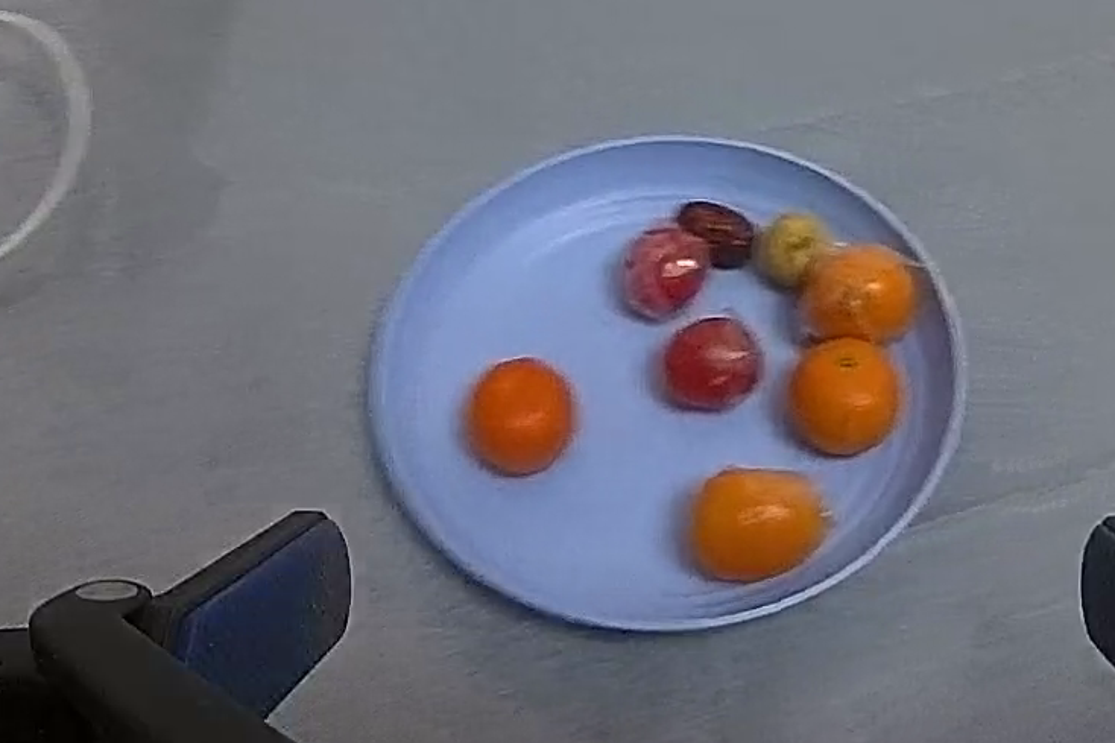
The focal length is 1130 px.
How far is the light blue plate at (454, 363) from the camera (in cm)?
37.5
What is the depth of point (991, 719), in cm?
31.6
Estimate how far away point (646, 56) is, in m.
0.50
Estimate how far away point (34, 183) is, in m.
0.30
